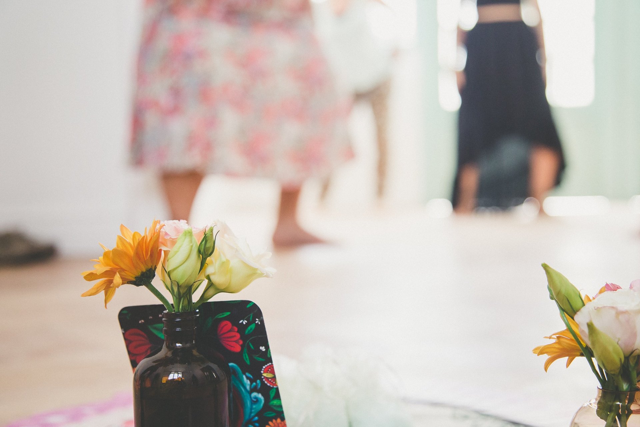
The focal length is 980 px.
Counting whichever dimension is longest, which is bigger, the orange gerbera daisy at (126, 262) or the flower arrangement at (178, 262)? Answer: The flower arrangement.
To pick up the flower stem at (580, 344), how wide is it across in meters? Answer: About 0.004 m.
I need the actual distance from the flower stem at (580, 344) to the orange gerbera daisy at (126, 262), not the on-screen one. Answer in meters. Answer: About 0.397 m.
